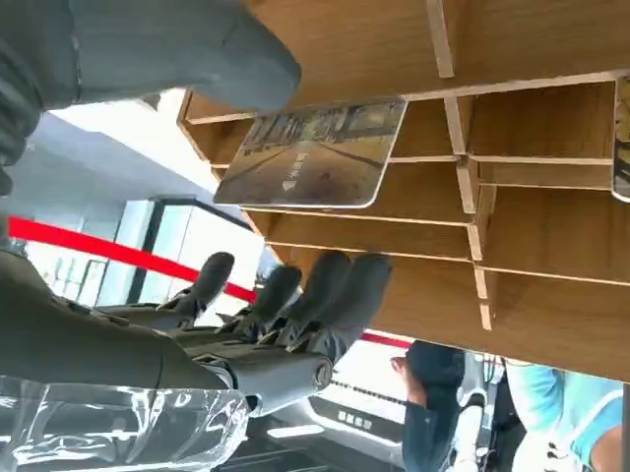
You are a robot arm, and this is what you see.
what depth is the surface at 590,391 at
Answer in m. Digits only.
0.756
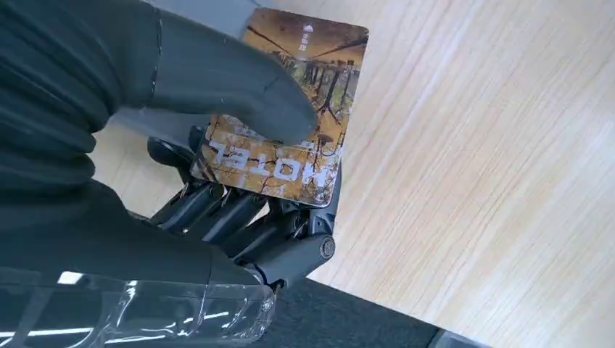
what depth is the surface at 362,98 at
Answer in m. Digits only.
0.196
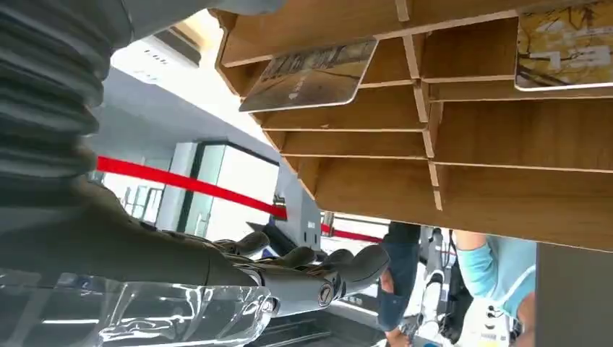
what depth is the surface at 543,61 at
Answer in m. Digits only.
0.086
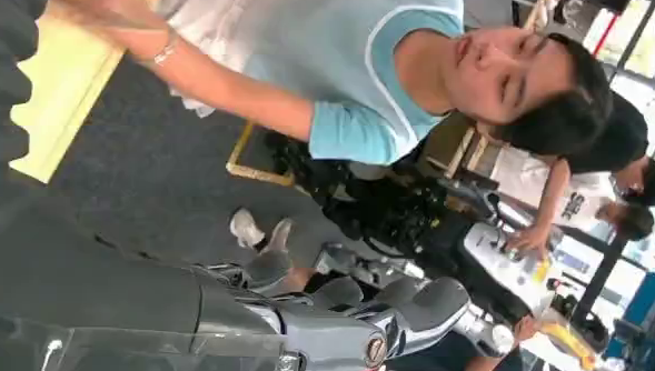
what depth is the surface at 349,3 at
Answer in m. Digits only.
0.915
